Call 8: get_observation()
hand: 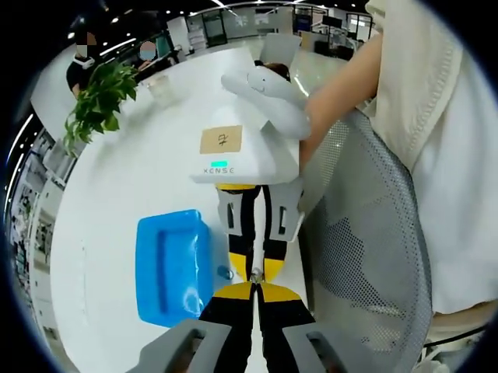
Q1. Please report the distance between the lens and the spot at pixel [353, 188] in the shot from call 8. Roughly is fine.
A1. Approximately 21 cm.

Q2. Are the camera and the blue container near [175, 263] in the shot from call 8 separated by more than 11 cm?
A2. yes

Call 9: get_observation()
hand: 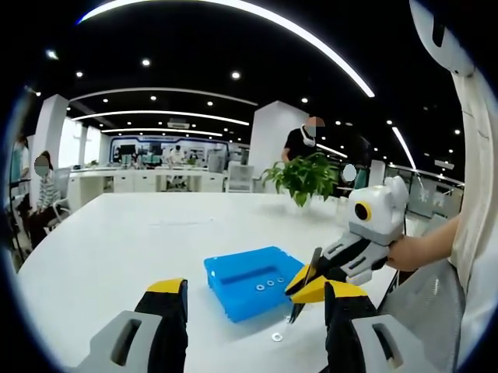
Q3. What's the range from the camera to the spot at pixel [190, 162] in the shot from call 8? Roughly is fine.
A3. Depth: 33 cm.

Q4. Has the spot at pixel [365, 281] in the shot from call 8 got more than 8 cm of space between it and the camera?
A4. yes

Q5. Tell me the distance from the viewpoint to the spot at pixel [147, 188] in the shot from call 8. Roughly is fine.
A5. About 32 cm.

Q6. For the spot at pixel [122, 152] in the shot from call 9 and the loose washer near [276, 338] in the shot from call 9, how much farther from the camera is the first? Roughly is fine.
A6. by 353 cm

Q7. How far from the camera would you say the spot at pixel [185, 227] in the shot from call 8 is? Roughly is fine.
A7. The spot at pixel [185, 227] in the shot from call 8 sits about 25 cm away.

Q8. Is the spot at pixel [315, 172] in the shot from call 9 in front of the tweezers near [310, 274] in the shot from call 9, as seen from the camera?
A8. no

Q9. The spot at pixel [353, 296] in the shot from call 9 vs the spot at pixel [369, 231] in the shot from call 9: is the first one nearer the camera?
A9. yes

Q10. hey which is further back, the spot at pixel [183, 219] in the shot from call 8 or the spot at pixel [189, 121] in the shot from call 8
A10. It's the spot at pixel [189, 121] in the shot from call 8.

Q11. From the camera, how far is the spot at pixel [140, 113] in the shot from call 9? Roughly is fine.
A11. 337 cm.

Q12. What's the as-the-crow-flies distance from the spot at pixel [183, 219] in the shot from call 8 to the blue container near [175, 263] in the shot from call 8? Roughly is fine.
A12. Roughly 8 cm.

